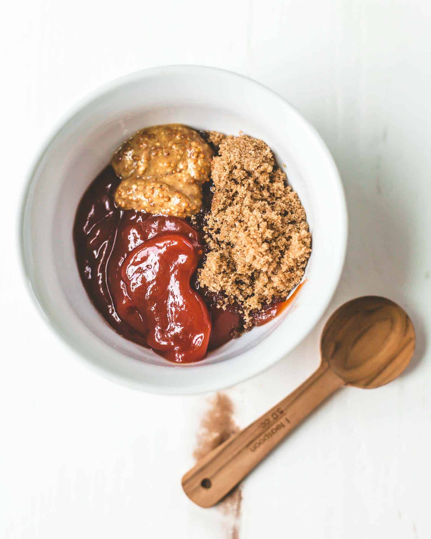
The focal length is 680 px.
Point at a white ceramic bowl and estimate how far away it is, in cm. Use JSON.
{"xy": [94, 155], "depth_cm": 24.4}
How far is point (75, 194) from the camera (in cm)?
24.5
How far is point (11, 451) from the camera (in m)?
0.282
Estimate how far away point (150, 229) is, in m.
0.243
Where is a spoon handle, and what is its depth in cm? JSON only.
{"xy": [256, 441], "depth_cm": 27.0}
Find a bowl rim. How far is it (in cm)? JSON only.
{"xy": [239, 374], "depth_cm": 22.4}
